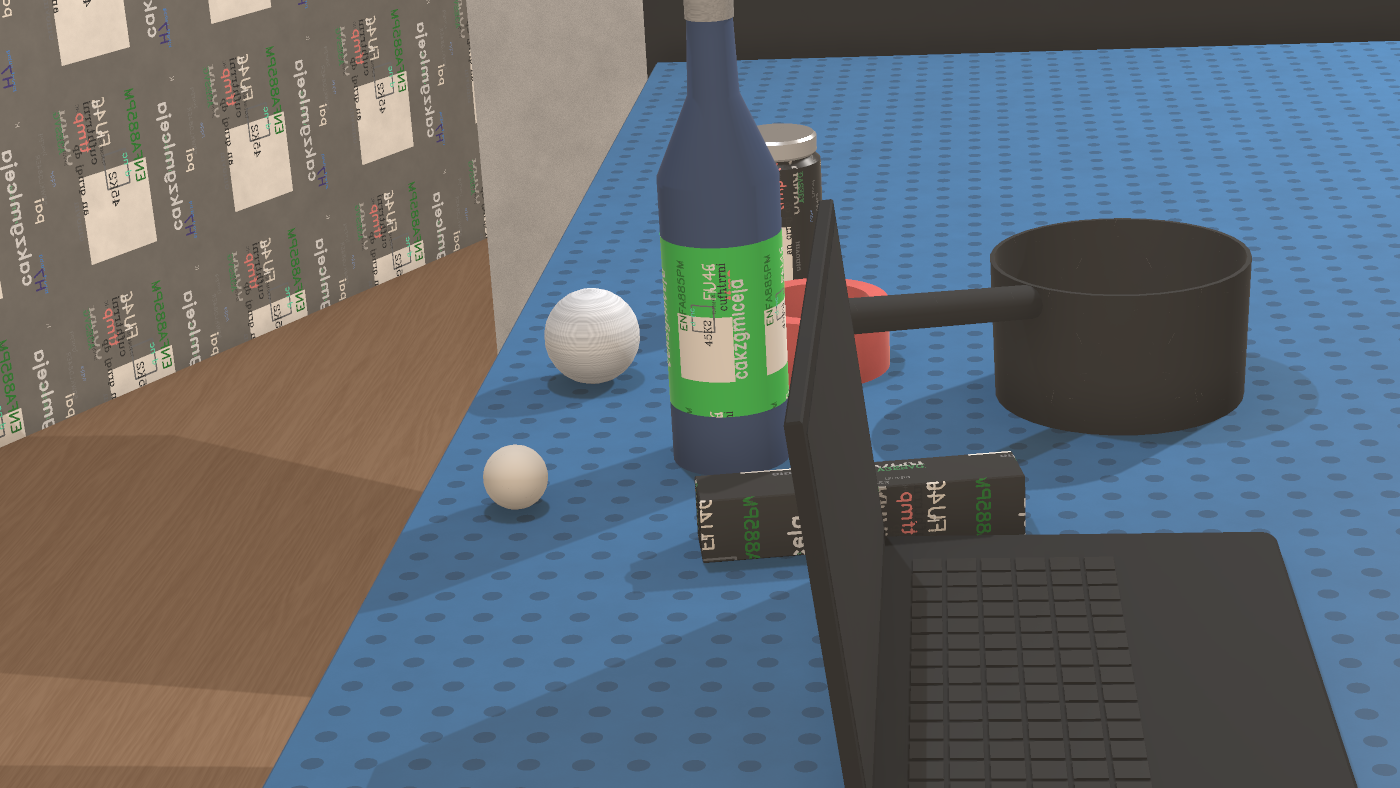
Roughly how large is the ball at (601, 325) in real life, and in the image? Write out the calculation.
Actual size ≈ 6.6 cm
Opposite edges: (558, 369), (625, 302)
Size in the image = √((625 - 558)² + (369 - 302)²) = 95 px
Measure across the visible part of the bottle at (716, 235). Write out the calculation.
Actual size ≈ 7.5 cm
Opposite edges: (660, 239), (781, 232)
Size in the image = √((781 - 660)² + (239 - 232)²) = 121 px
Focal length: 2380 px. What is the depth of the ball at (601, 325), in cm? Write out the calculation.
Depth = focal length · actual size / size in the image = 2380 · 6.6 / 95 = 165.3 cm
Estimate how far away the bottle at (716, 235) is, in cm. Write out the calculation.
Depth = focal length · actual size / size in the image = 2380 · 7.5 / 121 = 147.5 cm
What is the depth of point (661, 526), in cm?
143.1
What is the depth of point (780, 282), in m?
1.479
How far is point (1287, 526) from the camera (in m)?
1.382
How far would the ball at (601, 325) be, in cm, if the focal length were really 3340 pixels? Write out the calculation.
Depth = focal length · actual size / size in the image = 3340 · 6.6 / 95 = 232.0 cm
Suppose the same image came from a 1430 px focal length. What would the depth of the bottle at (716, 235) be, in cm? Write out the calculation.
Depth = focal length · actual size / size in the image = 1430 · 7.5 / 121 = 88.6 cm
